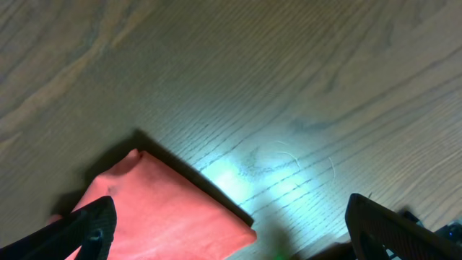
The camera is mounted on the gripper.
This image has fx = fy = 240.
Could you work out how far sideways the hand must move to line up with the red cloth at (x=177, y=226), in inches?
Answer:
Approximately 2.4in to the left.
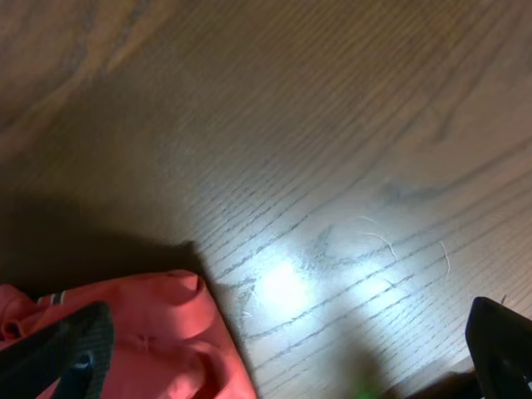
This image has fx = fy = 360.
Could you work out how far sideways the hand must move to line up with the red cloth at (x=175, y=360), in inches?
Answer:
Approximately 3.3in to the left.
